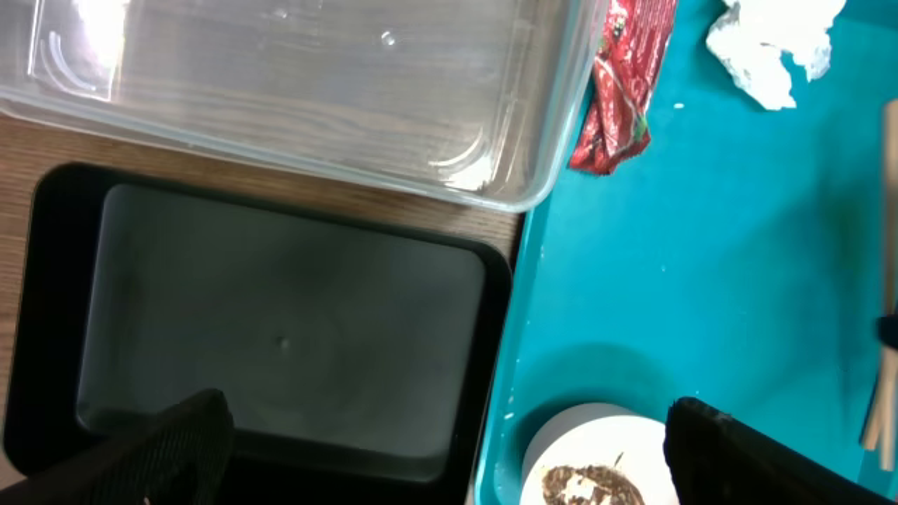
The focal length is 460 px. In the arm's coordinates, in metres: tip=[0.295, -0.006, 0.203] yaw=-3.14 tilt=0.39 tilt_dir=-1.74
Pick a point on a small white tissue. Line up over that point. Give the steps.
Small white tissue: at (765, 27)
Where the gripper would land: (426, 279)
Offset right in the image ≈ 0.200 m
Offset up in the image ≈ 0.158 m
Image right, in the arm's axes = (cos(yaw), sin(yaw)) = (cos(-3.14), sin(-3.14)) = (-1.000, -0.002)
Image up, in the arm's axes = (-sin(yaw), cos(yaw)) = (0.002, -1.000)
Move = offset right · image right + offset up · image up = 0.200 · (-1.000, -0.002) + 0.158 · (0.002, -1.000) = (-0.200, -0.158) m
Goal = tip + move = (0.295, -0.006) + (-0.200, -0.158) = (0.095, -0.164) m
Length of the move = √((-0.200)² + (-0.158)²) = 0.255 m
Lined up to begin with (within 0.02 m)? 0.255 ≥ 0.02, so no
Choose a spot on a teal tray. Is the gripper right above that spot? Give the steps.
Teal tray: at (699, 274)
Where the gripper would land: (426, 279)
Offset right in the image ≈ 0.189 m
Offset up in the image ≈ 0.005 m
Image right, in the arm's axes = (cos(yaw), sin(yaw)) = (cos(-3.14), sin(-3.14)) = (-1.000, -0.002)
Image up, in the arm's axes = (-sin(yaw), cos(yaw)) = (0.002, -1.000)
Move = offset right · image right + offset up · image up = 0.189 · (-1.000, -0.002) + 0.005 · (0.002, -1.000) = (-0.189, -0.005) m
Goal = tip + move = (0.295, -0.006) + (-0.189, -0.005) = (0.106, -0.011) m
Length of the move = √((-0.189)² + (-0.005)²) = 0.189 m
Lined up (within 0.02 m)? 0.189 ≥ 0.02, so no
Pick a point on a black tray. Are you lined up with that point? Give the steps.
Black tray: at (326, 314)
Where the gripper would land: (426, 279)
Offset right in the image ≈ -0.066 m
Offset up in the image ≈ -0.025 m
Image right, in the arm's axes = (cos(yaw), sin(yaw)) = (cos(-3.14), sin(-3.14)) = (-1.000, -0.002)
Image up, in the arm's axes = (-sin(yaw), cos(yaw)) = (0.002, -1.000)
Move = offset right · image right + offset up · image up = -0.066 · (-1.000, -0.002) + (-0.025) · (0.002, -1.000) = (0.066, 0.025) m
Goal = tip + move = (0.295, -0.006) + (0.066, 0.025) = (0.361, 0.019) m
Length of the move = √(0.066² + 0.025²) = 0.071 m
Lined up (within 0.02 m)? 0.071 ≥ 0.02, so no
